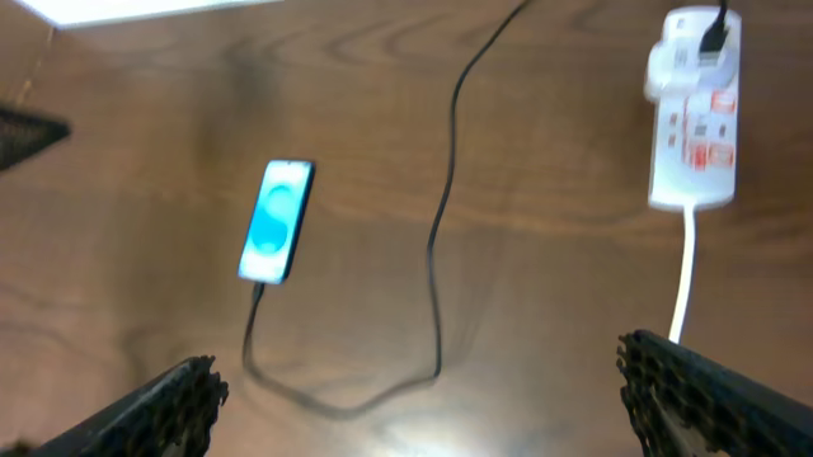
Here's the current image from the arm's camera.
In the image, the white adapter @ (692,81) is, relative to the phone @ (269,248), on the right.
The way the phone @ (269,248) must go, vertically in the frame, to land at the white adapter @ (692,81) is up.
